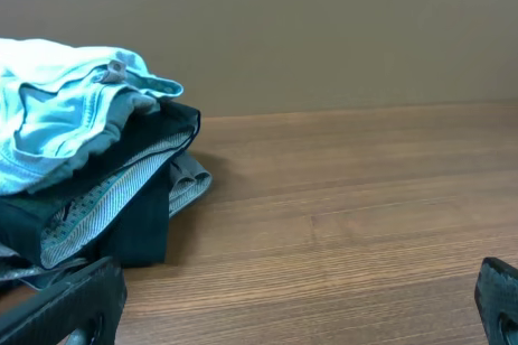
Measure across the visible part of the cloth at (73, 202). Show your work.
Real size ≈ 19.2 cm
Edge pixels: (2, 243), (197, 131)
Size in the image = √((197 − 2)² + (243 − 131)²) = 225 px
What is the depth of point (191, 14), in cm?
52.1
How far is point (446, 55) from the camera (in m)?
0.624
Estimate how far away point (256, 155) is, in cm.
49.9
